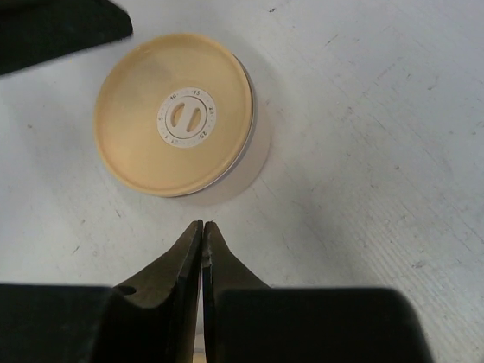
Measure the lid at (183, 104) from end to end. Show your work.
Actual size ~ 11.3 cm
Edge pixels: (114, 174), (234, 55)
Apparent size = sqrt((234 - 114)**2 + (174 - 55)**2) = 169 px
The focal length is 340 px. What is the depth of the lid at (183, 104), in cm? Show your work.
Depth = focal length * actual size / apparent size = 340 * 11.3 / 169 = 22.7 cm
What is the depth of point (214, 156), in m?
0.216
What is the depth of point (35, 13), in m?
0.143
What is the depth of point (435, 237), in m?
0.229
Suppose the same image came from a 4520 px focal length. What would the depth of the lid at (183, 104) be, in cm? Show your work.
Depth = focal length * actual size / apparent size = 4520 * 11.3 / 169 = 302.2 cm
